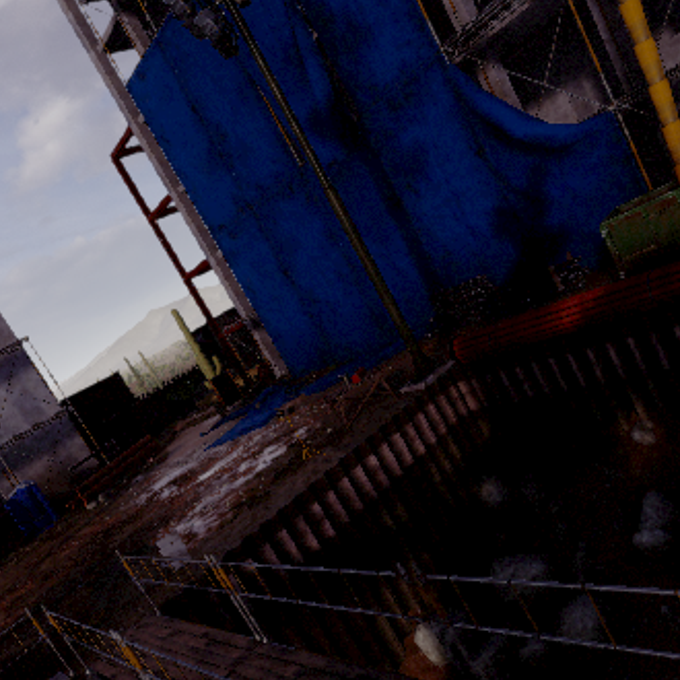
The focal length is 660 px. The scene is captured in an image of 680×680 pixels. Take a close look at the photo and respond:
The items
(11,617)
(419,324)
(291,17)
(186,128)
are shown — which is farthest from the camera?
(186,128)

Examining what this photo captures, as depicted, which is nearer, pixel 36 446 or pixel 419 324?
pixel 419 324

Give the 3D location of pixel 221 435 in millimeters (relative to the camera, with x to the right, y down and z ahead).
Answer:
(-5224, 4362, 29033)

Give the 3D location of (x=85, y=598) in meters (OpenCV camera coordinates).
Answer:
(-6.12, 6.28, 15.46)

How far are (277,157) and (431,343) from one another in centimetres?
1043

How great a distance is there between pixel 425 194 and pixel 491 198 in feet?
8.59

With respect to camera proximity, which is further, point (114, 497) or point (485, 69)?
point (114, 497)

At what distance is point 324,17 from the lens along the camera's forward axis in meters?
23.3

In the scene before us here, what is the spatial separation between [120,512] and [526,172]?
18521mm

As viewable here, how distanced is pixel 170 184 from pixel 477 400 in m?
25.3

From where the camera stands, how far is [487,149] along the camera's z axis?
2115 centimetres

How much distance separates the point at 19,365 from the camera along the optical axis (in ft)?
111

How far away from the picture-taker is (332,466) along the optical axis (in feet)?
49.9

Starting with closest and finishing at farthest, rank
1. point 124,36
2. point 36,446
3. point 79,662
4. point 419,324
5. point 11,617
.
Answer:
1. point 79,662
2. point 11,617
3. point 419,324
4. point 36,446
5. point 124,36

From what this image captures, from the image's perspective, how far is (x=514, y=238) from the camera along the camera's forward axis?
21830mm

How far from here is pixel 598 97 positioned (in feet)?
79.1

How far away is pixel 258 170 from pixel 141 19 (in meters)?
13.1

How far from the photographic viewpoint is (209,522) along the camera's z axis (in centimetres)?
1605

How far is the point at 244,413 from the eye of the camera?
31249 mm

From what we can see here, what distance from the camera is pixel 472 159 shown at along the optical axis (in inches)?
854

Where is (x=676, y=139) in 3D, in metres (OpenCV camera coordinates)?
(8.05, -4.70, 16.12)

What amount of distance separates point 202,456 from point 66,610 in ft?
37.0

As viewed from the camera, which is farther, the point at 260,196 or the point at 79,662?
the point at 260,196
